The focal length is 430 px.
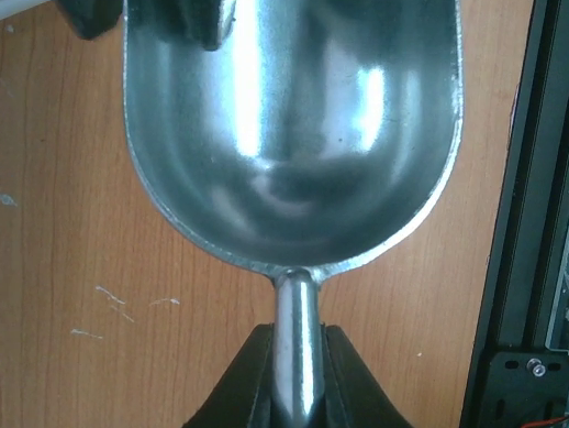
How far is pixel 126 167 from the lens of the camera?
0.885 ft

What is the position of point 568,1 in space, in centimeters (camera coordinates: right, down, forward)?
(19.5, -14.6, 28.1)

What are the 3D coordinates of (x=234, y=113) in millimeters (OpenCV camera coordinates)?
(-12, -25, 107)

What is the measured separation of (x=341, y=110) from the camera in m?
0.109

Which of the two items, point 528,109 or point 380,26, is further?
point 528,109

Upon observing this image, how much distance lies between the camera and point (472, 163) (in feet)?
0.955

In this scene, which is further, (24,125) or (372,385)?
(24,125)

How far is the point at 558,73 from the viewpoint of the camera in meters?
0.288

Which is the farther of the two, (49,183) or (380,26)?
(49,183)

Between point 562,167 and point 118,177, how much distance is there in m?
0.306

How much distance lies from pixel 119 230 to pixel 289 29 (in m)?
0.203

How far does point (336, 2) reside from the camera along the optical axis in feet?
0.357

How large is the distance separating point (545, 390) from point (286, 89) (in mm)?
331

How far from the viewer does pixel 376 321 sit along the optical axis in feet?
0.989

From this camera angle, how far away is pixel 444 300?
0.305 meters

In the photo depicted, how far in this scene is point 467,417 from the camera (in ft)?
1.056

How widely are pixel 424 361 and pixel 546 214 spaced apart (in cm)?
13.9

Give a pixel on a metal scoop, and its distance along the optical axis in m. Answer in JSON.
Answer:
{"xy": [290, 96], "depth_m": 0.111}
